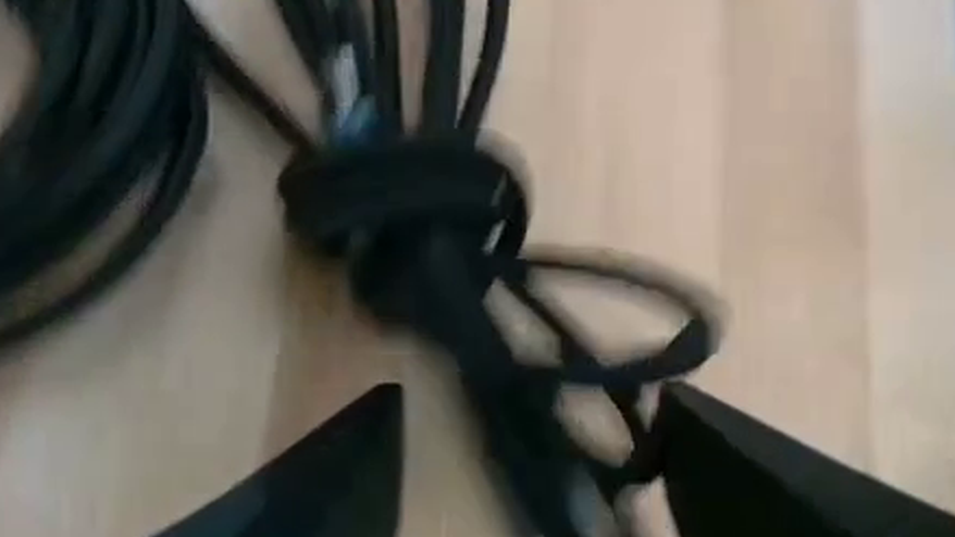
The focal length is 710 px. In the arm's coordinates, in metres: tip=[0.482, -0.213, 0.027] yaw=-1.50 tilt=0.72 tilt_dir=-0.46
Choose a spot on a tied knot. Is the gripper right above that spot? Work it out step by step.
Tied knot: at (490, 370)
Spot straight below the gripper: (527, 423)
Gap right in the image ≈ -0.007 m
Gap up in the image ≈ 0.008 m
Image right, in the arm's axes = (cos(yaw), sin(yaw)) = (cos(-1.50), sin(-1.50)) = (0.071, -0.997)
Image up, in the arm's axes = (-sin(yaw), cos(yaw)) = (0.997, 0.071)
Move = gap right × image right + gap up × image up = -0.007 × (0.071, -0.997) + 0.008 × (0.997, 0.071) = (0.007, 0.008) m
Goal = tip + move = (0.482, -0.213) + (0.007, 0.008) = (0.489, -0.205) m
Length of the move = √(0.007² + 0.008²) = 0.011 m
Lined up (within 0.02 m)? 0.011 < 0.02, so yes
